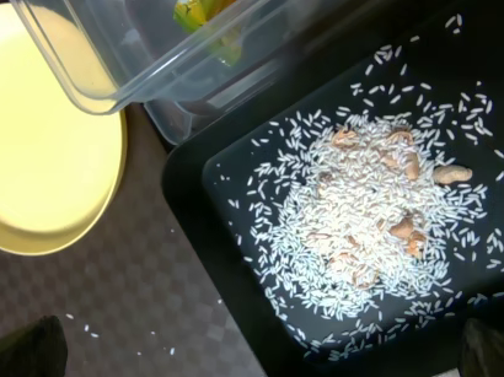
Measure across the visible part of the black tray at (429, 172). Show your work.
Actual span: about 18.9 cm
Endpoints: (373, 16), (481, 316)
Span in pixels = sqrt((481 - 373)^2 + (316 - 16)^2) = 319 px
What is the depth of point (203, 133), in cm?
24.7
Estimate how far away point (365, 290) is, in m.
0.26
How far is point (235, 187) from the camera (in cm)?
27.5
